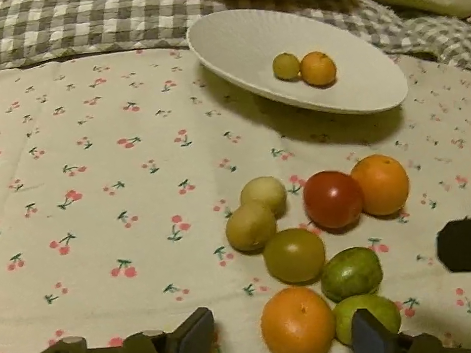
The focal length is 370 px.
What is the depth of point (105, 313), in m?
0.162
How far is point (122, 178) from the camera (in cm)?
22.2
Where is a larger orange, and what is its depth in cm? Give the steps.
Location: (380, 185)
Edges: (372, 155), (392, 214)
Apparent span = sqrt((392 - 372)**2 + (214 - 155)**2) = 62 px
True span ~ 4.0 cm
Depth = focal length * true span / apparent span = 370 * 4.0 / 62 = 23.9 cm
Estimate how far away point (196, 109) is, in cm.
27.5
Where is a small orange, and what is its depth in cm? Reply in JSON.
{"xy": [317, 67], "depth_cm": 32.1}
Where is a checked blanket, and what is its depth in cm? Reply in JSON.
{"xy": [56, 11], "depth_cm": 28.9}
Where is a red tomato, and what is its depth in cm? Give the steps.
Location: (332, 198)
Edges: (303, 201), (363, 201)
Apparent span = 363 - 303 = 60 px
True span ~ 3.6 cm
Depth = focal length * true span / apparent span = 370 * 3.6 / 60 = 22.2 cm
